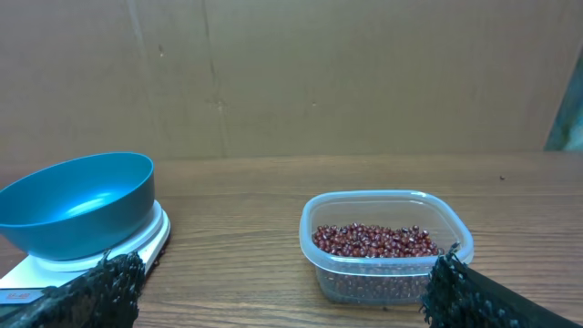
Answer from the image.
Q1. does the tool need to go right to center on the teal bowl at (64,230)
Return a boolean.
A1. False

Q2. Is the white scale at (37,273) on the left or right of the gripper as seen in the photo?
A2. Left

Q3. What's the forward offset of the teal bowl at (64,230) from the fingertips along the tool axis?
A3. 15.6cm

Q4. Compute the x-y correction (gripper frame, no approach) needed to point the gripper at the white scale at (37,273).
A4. 27.9cm left / 17.6cm down

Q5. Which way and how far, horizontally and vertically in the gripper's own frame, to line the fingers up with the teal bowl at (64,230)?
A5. 21.8cm left / 10.6cm down

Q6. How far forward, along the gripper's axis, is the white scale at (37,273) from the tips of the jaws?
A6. 17.0cm

